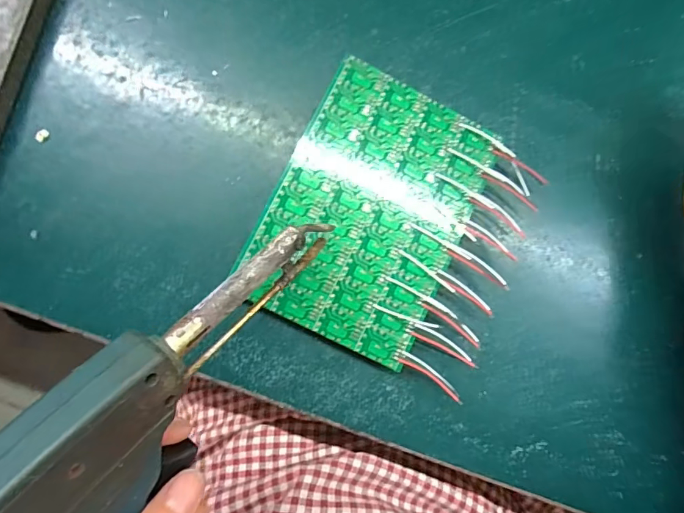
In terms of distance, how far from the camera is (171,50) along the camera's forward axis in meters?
0.283

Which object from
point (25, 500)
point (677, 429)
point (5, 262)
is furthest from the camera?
point (677, 429)

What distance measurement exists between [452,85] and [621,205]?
0.491 feet

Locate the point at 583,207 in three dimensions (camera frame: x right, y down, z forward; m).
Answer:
(0.172, -0.034, 0.300)

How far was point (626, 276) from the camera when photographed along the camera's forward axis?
0.300 metres

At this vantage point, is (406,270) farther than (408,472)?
No

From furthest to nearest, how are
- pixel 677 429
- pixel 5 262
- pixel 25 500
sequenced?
pixel 677 429
pixel 5 262
pixel 25 500

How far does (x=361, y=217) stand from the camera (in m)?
0.271

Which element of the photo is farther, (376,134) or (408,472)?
(408,472)

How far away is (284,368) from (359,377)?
48 millimetres

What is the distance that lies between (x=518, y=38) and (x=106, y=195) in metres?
0.300

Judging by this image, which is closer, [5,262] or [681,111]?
[5,262]

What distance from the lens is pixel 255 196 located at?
28.0 centimetres

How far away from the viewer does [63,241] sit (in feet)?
0.876

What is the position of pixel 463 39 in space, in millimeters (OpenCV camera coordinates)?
(86, -153, 302)

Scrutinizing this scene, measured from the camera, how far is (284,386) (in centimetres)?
27.3

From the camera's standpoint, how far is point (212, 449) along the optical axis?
372mm

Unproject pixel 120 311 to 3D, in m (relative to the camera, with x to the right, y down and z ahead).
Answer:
(-0.134, 0.033, 0.267)

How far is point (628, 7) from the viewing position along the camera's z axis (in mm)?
318

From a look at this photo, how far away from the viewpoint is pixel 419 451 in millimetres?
277

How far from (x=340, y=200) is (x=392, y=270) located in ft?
0.179

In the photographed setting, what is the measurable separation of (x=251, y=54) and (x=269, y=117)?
43 mm

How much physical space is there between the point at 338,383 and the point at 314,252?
9.3 centimetres
